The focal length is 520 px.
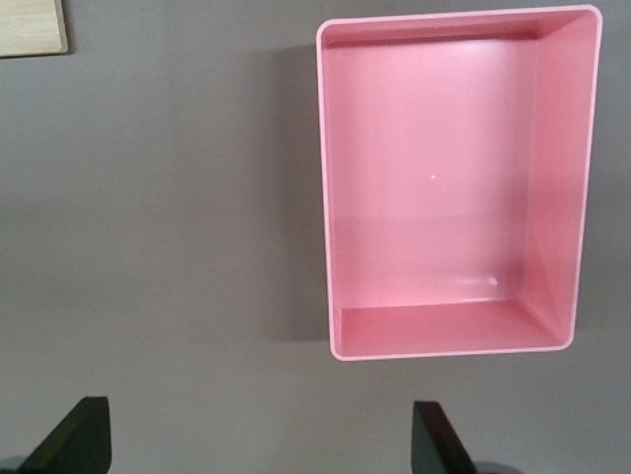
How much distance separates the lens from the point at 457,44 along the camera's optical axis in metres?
0.526

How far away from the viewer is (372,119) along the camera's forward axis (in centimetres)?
54.7

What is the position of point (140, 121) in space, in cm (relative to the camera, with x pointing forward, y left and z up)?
(54.5, 18.8, 12.4)

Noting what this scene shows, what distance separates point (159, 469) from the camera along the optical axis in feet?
2.210

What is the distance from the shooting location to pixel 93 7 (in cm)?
51.0

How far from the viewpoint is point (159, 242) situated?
58.4 cm

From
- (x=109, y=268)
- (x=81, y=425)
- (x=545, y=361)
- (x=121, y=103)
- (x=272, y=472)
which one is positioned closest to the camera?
(x=81, y=425)

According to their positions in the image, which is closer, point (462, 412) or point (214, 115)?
point (214, 115)

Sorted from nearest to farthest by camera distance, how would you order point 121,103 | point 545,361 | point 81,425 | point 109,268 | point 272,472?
point 81,425
point 121,103
point 109,268
point 545,361
point 272,472

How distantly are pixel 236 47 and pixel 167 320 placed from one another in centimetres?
32.2

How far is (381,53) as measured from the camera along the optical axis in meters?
0.528

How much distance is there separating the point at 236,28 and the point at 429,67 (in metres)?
0.203

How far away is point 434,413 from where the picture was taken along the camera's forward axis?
0.457 feet

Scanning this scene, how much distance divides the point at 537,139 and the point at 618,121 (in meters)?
0.091

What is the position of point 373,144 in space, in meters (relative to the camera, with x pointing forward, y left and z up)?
(0.556, -0.062, 0.100)

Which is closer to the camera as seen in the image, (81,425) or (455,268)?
(81,425)

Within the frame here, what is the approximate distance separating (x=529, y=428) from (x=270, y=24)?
57.6 cm

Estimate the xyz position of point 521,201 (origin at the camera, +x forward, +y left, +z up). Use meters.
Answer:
(0.576, -0.228, 0.039)

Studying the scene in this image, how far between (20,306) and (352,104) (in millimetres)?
454

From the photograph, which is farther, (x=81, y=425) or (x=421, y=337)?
(x=421, y=337)

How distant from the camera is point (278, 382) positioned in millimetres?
639

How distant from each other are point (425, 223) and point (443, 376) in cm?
19.8

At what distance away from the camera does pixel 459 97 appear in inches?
21.36
